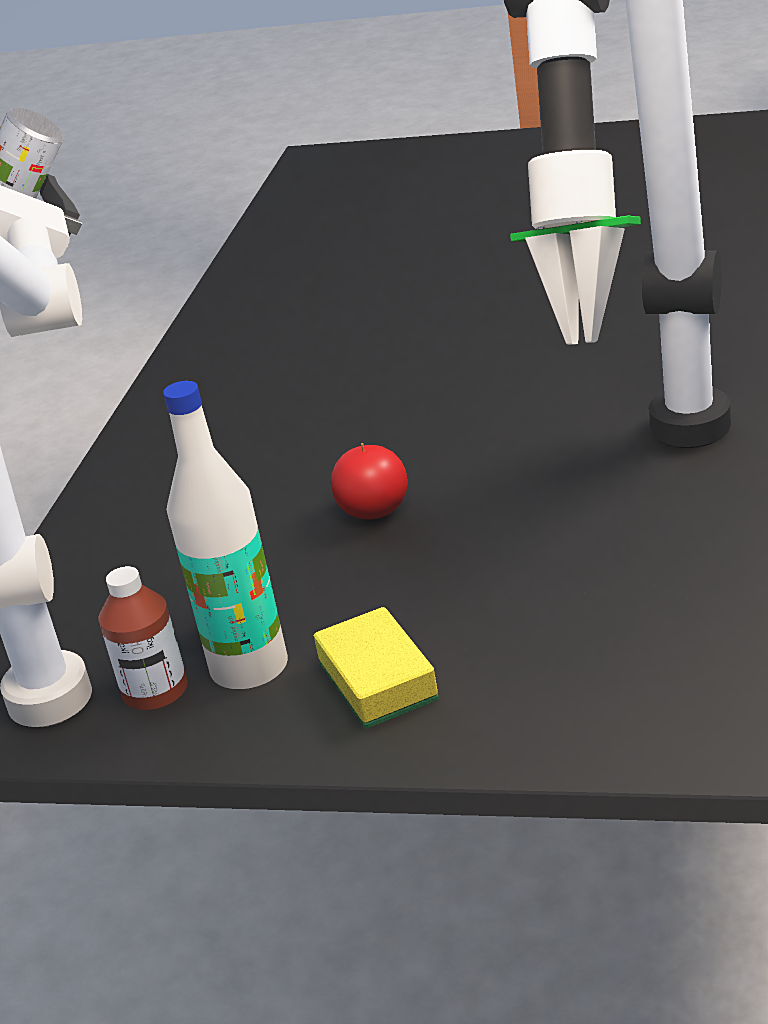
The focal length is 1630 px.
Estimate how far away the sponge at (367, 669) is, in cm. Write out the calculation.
True span ~ 8.4 cm
Edges: (333, 683), (418, 650)
Apparent span = sqrt((418 - 333)**2 + (683 - 650)**2) = 91 px
Distance = focal length * true span / apparent span = 1630 * 8.4 / 91 = 150.5 cm
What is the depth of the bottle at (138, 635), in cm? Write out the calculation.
True span ~ 13.9 cm
Edges: (119, 568), (160, 706)
Apparent span = sqrt((160 - 119)**2 + (706 - 568)**2) = 144 px
Distance = focal length * true span / apparent span = 1630 * 13.9 / 144 = 157.3 cm
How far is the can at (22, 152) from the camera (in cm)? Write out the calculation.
True span ~ 8.8 cm
Edges: (7, 187), (39, 115)
Apparent span = sqrt((39 - 7)**2 + (187 - 115)**2) = 79 px
Distance = focal length * true span / apparent span = 1630 * 8.8 / 79 = 181.6 cm
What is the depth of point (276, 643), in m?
1.522
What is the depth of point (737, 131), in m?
2.512
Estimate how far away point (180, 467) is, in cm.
142.4
